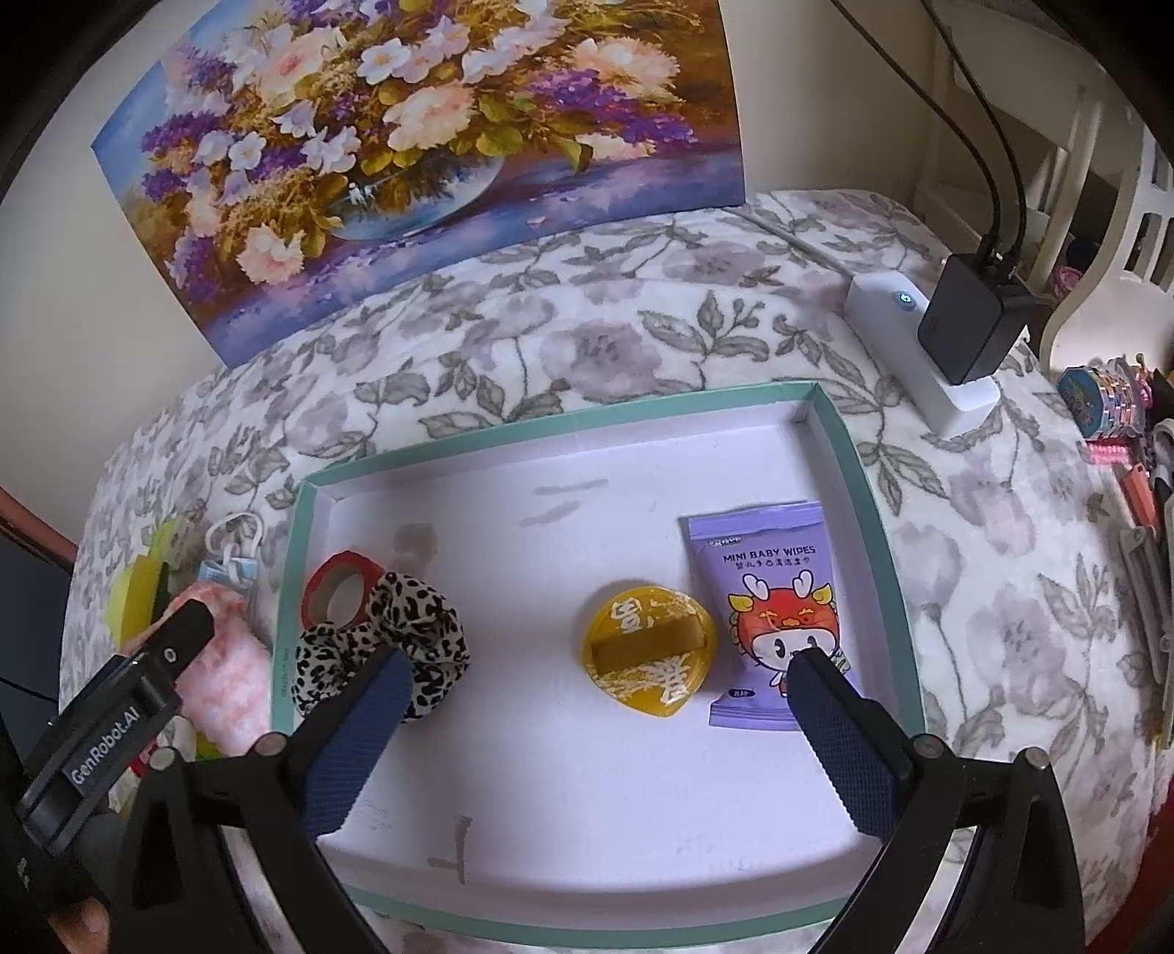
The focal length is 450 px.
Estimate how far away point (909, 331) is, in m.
0.20
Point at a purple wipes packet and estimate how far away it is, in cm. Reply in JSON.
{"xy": [764, 561], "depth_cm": 17.5}
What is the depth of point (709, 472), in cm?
21.5
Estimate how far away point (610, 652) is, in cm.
17.1
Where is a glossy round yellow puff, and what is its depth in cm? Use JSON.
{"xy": [658, 687], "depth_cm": 16.2}
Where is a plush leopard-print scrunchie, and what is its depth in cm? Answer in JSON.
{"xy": [409, 614], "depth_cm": 17.5}
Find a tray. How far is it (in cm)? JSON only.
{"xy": [544, 813], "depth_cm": 16.3}
